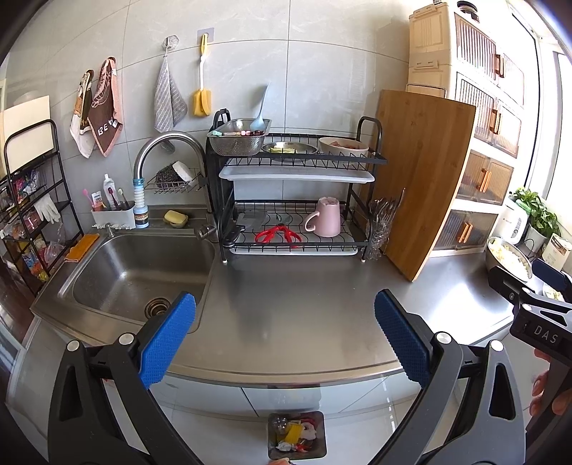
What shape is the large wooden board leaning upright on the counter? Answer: Flat and rectangular
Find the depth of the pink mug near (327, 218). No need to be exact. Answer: That's 62 centimetres.
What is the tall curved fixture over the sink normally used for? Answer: It is a faucet, normally used to supply water for washing things in the sink.
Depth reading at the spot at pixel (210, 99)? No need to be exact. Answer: Roughly 55 centimetres from the viewpoint.
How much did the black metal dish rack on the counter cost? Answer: I can't tell the rack's price from the photo.
